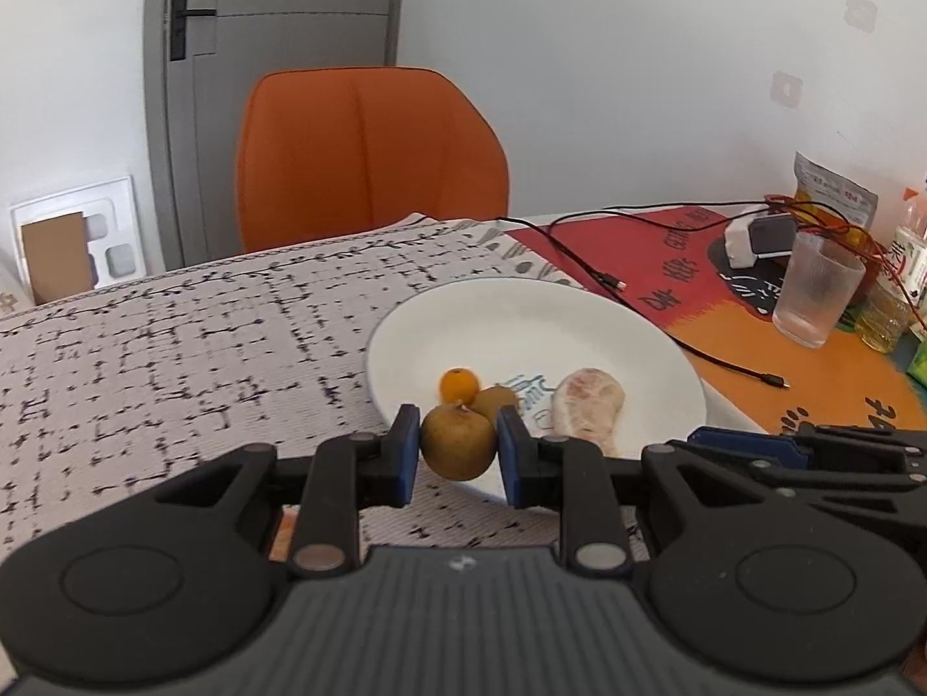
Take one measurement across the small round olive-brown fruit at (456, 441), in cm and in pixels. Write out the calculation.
True size ≈ 2.1 cm
Opposite edges: (438, 474), (473, 413)
Size in pixels = sqrt((473 - 438)^2 + (474 - 413)^2) = 70 px
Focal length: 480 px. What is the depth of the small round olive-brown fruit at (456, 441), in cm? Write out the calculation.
Distance = focal length * true size / size in pixels = 480 * 2.1 / 70 = 14.4 cm
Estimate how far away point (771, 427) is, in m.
0.304
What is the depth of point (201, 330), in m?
0.324
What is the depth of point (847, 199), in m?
0.501
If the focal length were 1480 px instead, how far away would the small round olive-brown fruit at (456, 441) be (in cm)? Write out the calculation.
Distance = focal length * true size / size in pixels = 1480 * 2.1 / 70 = 44.4 cm
